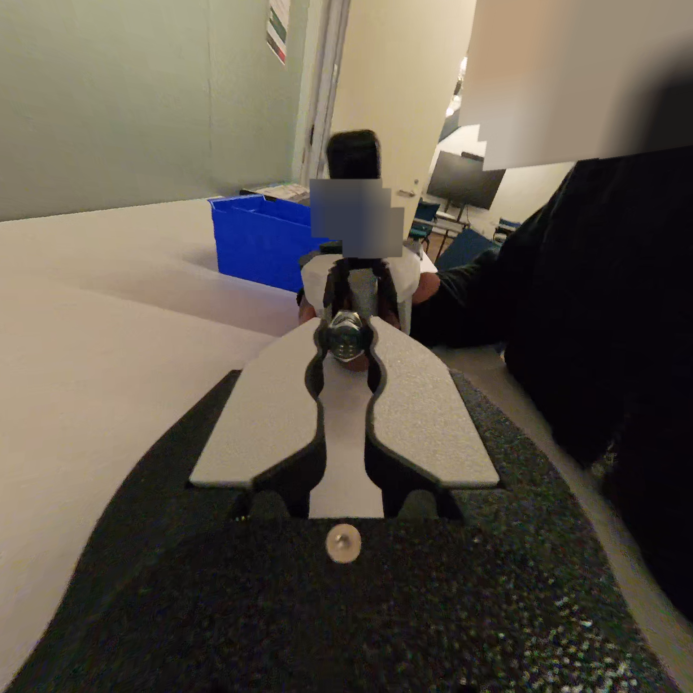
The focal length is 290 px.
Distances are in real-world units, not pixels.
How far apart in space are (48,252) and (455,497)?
0.530m

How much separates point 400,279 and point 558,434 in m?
0.260

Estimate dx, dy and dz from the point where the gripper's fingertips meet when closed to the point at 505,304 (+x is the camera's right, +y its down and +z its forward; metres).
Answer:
(0.209, -0.046, 0.240)

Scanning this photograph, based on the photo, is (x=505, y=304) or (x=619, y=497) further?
(x=505, y=304)

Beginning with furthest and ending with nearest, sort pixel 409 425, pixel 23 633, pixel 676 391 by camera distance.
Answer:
pixel 676 391
pixel 23 633
pixel 409 425

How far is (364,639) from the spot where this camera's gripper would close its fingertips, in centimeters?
11.5

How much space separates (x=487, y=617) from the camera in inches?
1.67

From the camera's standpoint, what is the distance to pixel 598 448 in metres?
0.250

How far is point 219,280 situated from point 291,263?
0.350 ft

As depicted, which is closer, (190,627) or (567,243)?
(190,627)

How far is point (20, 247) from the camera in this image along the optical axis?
365 millimetres

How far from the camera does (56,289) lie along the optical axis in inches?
12.09

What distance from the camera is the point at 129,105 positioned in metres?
0.593

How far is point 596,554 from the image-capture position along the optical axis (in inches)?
2.08

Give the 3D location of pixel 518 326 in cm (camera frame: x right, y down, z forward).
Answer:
(21.5, -2.5, 36.3)

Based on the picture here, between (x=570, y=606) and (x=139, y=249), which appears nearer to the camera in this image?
(x=570, y=606)

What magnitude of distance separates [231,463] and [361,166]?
0.246m

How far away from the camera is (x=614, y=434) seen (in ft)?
0.773

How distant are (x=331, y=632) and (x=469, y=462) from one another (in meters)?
0.043

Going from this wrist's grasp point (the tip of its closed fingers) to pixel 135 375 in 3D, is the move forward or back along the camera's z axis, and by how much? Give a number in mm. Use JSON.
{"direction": "forward", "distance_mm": 87}

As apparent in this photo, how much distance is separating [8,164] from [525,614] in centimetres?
70.3

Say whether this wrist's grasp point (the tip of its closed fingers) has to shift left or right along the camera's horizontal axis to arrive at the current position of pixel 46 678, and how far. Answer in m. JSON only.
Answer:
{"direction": "left", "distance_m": 0.040}

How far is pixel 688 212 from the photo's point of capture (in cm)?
19.5

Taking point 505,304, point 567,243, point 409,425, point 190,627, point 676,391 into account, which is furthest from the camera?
point 505,304

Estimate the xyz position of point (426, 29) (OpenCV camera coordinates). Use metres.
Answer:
(0.585, -2.312, 2.117)

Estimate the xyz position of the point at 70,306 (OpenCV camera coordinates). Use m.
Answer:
(-0.272, -0.040, 0.287)

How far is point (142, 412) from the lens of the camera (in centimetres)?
20.4
